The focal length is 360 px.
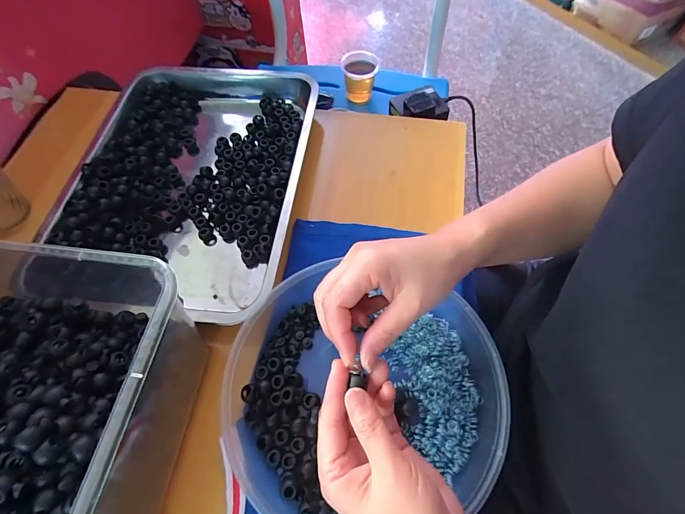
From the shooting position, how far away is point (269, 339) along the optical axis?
1.124 feet

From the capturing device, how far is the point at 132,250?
40.7cm

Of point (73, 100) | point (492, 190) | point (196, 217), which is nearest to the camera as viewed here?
point (196, 217)

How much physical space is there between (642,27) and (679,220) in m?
2.594

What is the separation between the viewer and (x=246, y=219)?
410 millimetres

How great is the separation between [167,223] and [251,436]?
0.260 metres

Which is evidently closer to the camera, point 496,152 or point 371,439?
point 371,439

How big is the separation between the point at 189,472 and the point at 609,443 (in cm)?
33.3

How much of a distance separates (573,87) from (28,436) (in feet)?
6.558

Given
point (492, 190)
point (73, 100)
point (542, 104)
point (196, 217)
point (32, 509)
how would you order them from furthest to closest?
point (542, 104) > point (492, 190) > point (73, 100) > point (196, 217) > point (32, 509)

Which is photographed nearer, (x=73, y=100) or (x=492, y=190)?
(x=73, y=100)

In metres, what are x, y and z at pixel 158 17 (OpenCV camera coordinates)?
(-0.598, -0.779, 1.165)

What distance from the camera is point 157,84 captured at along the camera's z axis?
1.766 ft

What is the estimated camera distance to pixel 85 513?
177 millimetres

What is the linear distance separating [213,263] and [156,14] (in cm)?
118.3

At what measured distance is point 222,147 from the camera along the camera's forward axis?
47.6 centimetres

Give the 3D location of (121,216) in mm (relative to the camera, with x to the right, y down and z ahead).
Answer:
(-261, -47, 424)

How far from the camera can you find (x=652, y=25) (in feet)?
6.438

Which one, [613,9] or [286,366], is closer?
[286,366]

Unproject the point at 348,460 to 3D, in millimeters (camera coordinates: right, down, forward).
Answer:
(4, 129, 227)

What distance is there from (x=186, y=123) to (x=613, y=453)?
0.577m

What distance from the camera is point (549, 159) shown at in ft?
4.086

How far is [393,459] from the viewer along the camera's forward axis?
0.214 meters
